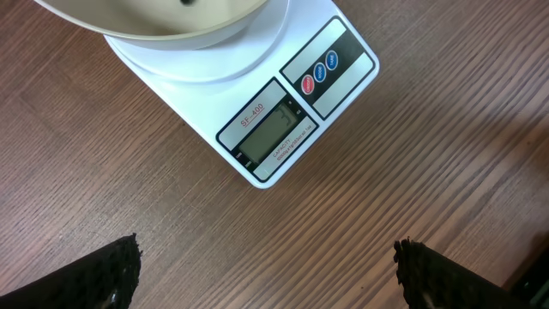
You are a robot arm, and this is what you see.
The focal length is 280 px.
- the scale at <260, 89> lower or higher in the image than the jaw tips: higher
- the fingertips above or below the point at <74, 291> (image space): above
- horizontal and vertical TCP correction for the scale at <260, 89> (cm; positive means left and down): 1.1, -2.2
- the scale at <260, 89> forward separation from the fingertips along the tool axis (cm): 14.8
